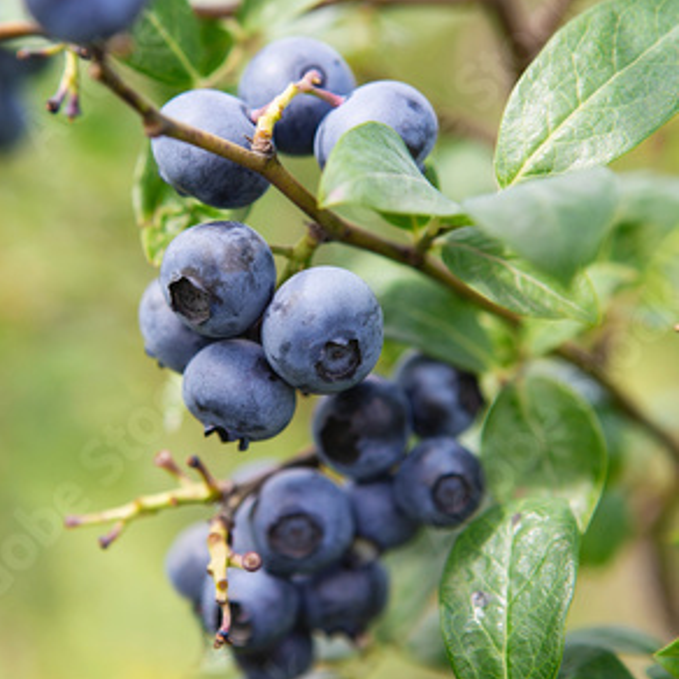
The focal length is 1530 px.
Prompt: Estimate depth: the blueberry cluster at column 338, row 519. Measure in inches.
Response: 8.7 in

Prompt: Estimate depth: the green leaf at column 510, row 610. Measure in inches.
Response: 7.9 in

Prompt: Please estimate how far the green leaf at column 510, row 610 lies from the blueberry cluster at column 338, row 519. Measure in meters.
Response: 0.032 m

